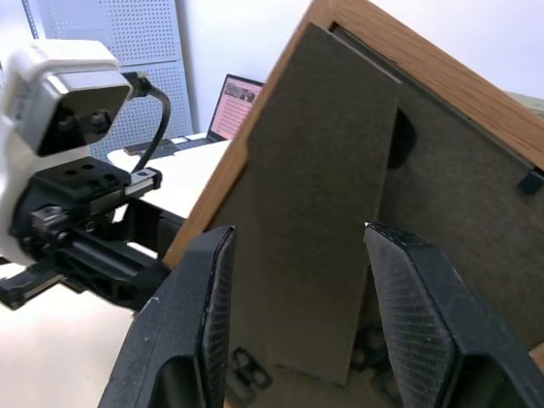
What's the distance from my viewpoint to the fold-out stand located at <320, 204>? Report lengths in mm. 135 mm
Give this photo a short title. Robot grippers with a picture frame
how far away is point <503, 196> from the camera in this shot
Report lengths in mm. 114 mm
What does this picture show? A robot's wrist camera looks past its black gripper fingers at the back of a wooden-edged frame, with another robot arm on the left and a white table behind.
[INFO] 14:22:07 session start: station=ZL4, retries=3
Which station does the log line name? The log line names station ZL4.
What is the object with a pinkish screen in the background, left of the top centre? It is an open laptop.
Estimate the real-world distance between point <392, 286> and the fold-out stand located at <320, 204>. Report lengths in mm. 55 mm
